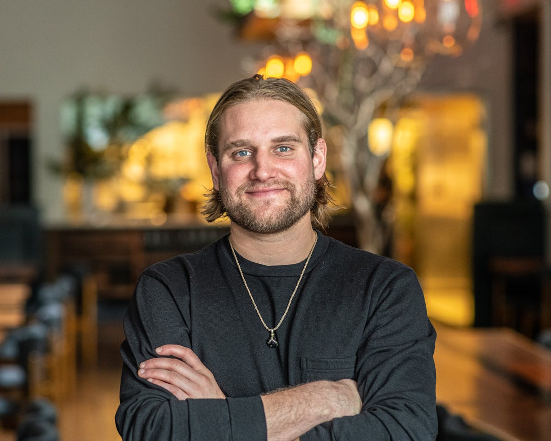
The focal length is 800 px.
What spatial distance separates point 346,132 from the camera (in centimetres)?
463

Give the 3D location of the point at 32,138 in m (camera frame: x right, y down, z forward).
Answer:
(-3.42, -1.16, 11.30)

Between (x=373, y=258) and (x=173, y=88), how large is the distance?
929 centimetres

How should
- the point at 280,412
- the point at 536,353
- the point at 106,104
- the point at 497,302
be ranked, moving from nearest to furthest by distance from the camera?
the point at 280,412
the point at 536,353
the point at 497,302
the point at 106,104

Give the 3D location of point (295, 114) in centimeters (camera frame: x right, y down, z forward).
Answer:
(4, -23, 175)

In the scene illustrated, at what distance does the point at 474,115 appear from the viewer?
10242 millimetres

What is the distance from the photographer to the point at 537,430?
2.71m

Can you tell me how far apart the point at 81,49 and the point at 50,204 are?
83.3 inches

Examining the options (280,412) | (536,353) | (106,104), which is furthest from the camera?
(106,104)

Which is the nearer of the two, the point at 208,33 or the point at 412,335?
the point at 412,335

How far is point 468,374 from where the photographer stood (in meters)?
3.54

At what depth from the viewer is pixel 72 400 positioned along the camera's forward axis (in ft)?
20.9

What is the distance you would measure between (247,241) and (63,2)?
992 centimetres

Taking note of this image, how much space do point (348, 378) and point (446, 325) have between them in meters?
7.56

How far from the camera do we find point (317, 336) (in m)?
1.66

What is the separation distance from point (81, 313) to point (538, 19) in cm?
610

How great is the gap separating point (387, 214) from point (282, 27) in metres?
1.96

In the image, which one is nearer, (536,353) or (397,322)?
(397,322)

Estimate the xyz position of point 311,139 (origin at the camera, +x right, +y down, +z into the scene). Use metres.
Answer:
(0.08, -0.18, 1.80)

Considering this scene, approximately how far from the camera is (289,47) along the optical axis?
24.3 feet

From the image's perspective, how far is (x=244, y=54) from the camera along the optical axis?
10898 millimetres

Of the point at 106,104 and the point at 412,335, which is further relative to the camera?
the point at 106,104

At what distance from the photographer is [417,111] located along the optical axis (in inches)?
441
